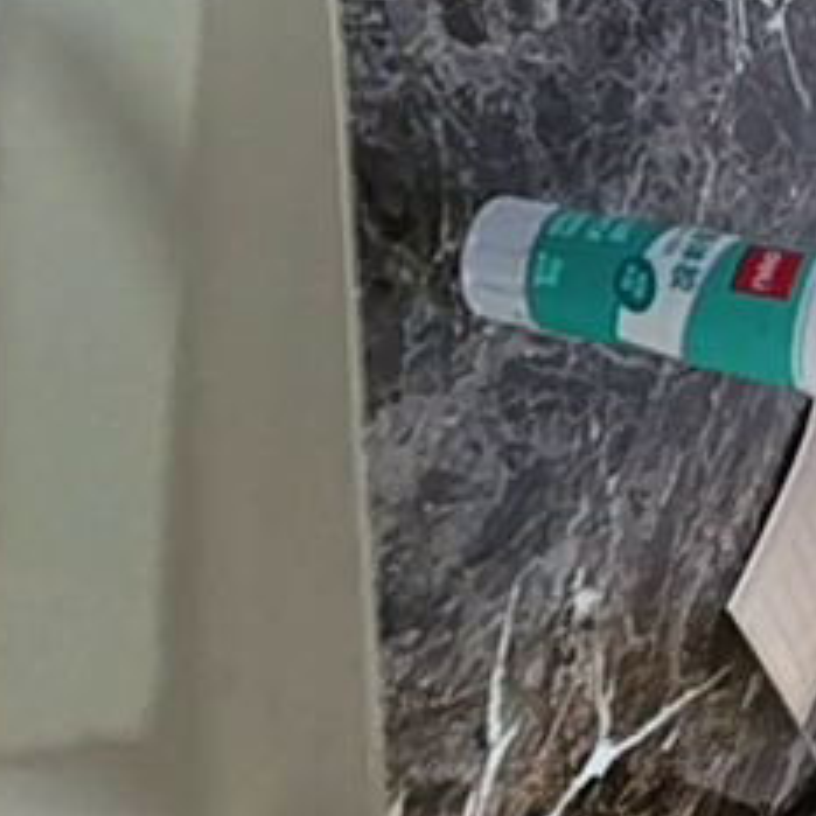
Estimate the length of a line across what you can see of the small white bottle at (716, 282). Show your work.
Actual span: about 2.2 cm
Opposite edges: (700, 366), (726, 236)
Span in the image = sqrt((726 - 700)^2 + (366 - 236)^2) = 133 px
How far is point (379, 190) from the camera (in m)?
0.20
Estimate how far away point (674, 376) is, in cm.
30.3
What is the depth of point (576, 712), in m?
0.30
